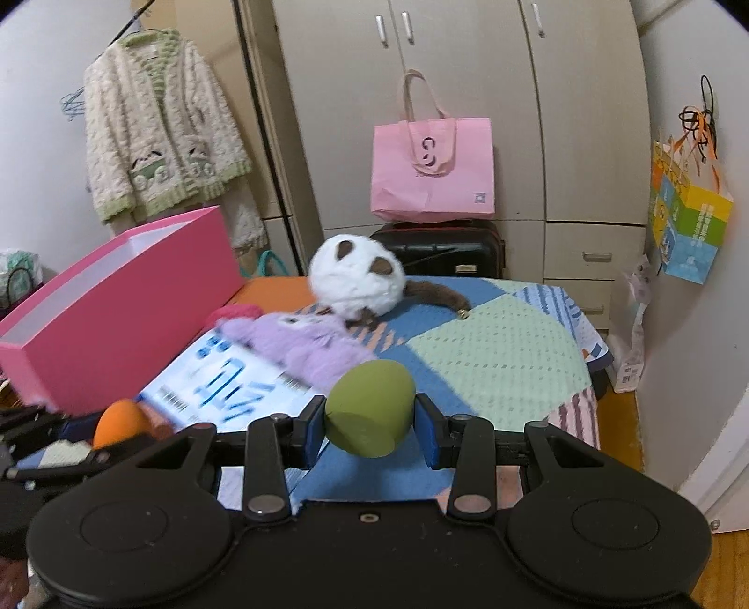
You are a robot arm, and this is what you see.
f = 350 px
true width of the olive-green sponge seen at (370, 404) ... 3.5cm.
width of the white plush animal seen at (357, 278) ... 8.3cm.
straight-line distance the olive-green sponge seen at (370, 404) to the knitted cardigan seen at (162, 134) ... 112.5cm.
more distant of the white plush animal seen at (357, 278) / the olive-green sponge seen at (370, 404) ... The white plush animal.
